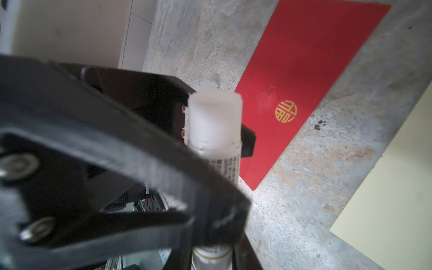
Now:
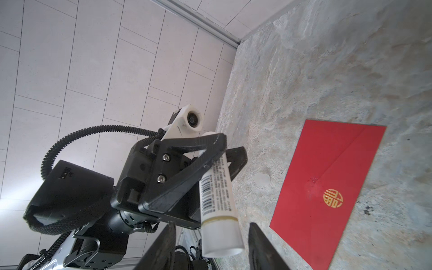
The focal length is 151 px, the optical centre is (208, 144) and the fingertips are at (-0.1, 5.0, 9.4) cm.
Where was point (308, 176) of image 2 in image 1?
[264, 85]
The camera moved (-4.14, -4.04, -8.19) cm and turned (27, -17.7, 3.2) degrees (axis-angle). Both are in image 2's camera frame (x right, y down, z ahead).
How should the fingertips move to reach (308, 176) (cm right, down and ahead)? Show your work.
Same point in image 1: (264, 85)
Lens distortion: small, but non-square pixels can throw off triangulation
Depth by eye ≈ 27.2 cm
Right of the camera ≈ 18.1 cm
Down from the camera ≈ 5.4 cm
Offset = (right, down, depth) - fingertips = (18.1, 5.4, 27.2) - (-0.1, 5.0, 9.4) = (18.2, 0.4, 17.8) cm
If I closed now, would that point be between the fingertips? no
